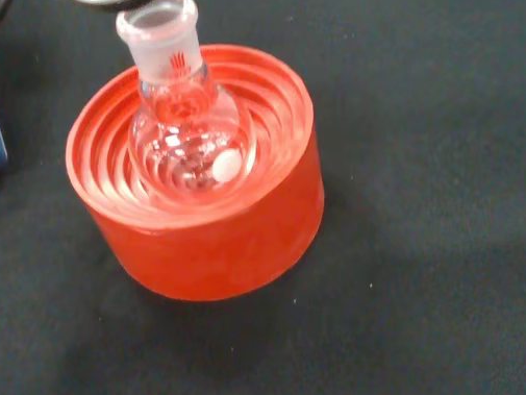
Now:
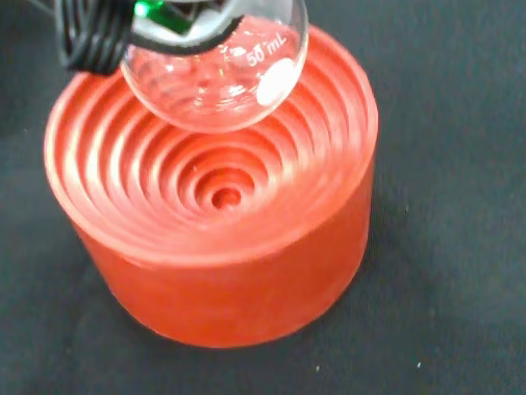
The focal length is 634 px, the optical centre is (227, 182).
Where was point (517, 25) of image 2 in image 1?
[425, 30]
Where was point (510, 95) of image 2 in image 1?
[424, 83]
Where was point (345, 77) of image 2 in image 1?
[285, 78]
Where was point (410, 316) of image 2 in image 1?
[361, 254]
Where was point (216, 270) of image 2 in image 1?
[204, 223]
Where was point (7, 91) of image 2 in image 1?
[21, 134]
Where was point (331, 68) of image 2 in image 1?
[275, 73]
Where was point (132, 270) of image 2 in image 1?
[142, 235]
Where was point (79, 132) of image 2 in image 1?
[91, 148]
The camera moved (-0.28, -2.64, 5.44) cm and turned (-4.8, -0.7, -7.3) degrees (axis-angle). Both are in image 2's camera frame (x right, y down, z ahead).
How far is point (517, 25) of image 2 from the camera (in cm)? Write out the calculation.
Match in image 1: (425, 30)
Lens distortion: small
With the camera's turn undone = (425, 30) rotated by (4.8, 0.7, 7.3) degrees = (460, 0)
Disparity in x = 460 - 517 = -57 px
Pixels from centre = 460 - 227 = 233 px
Depth = (focal length * move right - pixels from centre * move ahead) / disparity = (634 * (-0.28) - 233 * 5.44) / (-57) = (-177.52 - 1267.52) / (-57) = -1445.04 / (-57) = 25.4 cm
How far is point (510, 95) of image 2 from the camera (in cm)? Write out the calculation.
Match in image 1: (424, 83)
Lens distortion: small
With the camera's turn undone = (424, 83) rotated by (4.8, 0.7, 7.3) degrees = (450, 54)
Disparity in x = 450 - 510 = -60 px
Pixels from centre = 450 - 227 = 223 px
Depth = (focal length * move right - pixels from centre * move ahead) / disparity = (634 * (-0.28) - 223 * 5.44) / (-60) = (-177.52 - 1213.12) / (-60) = -1390.64 / (-60) = 23.2 cm
